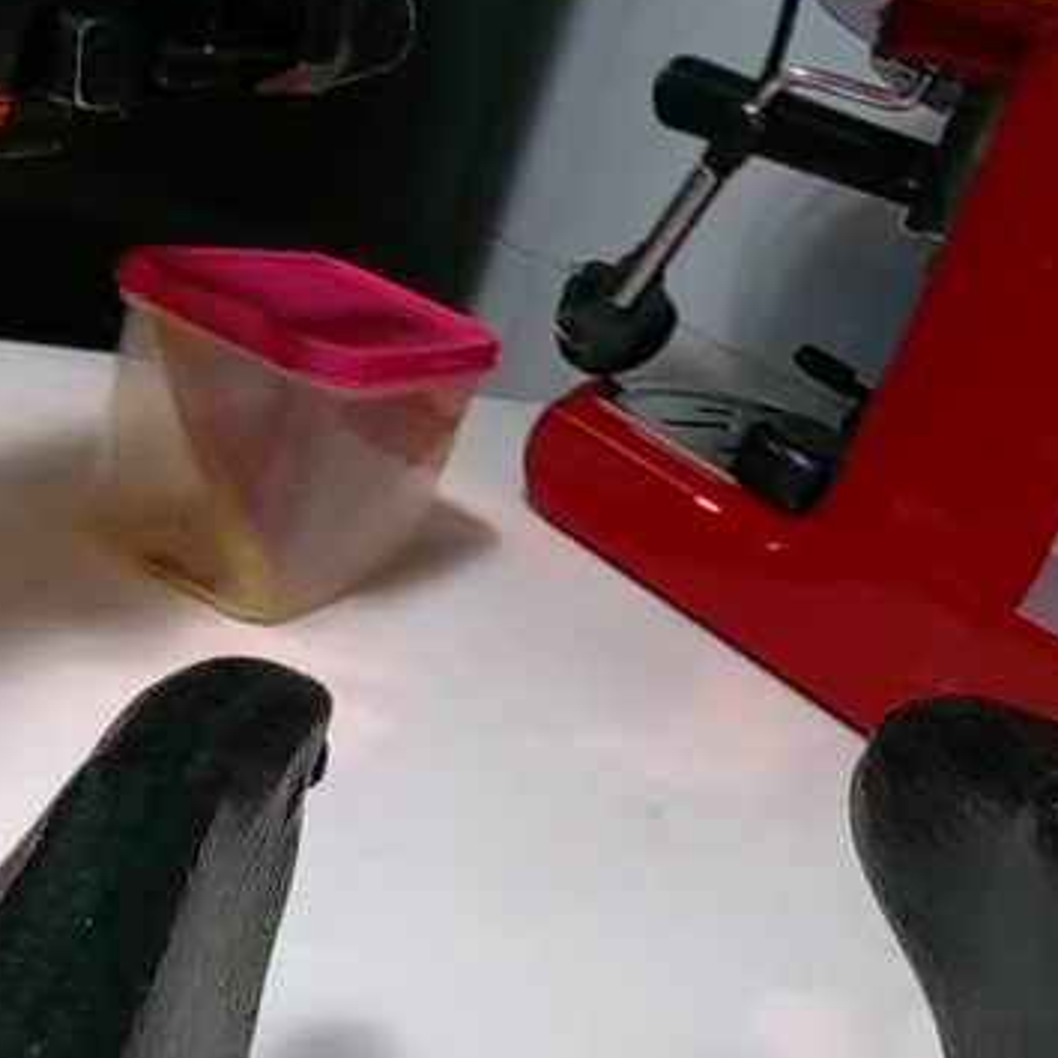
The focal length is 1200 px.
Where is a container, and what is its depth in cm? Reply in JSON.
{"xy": [294, 390], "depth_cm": 25.1}
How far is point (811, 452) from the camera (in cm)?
37.6
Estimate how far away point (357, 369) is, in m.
0.25
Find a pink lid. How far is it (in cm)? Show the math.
Position in the image: (360, 336)
Edge pixels: (126, 253), (483, 373)
Size in pixels = sqrt((483 - 126)^2 + (373 - 253)^2) = 377 px
True size ≈ 9.0 cm
Distance = focal length * true size / size in pixels = 1200 * 9.0 / 377 = 28.6 cm
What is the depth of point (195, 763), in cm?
7.7
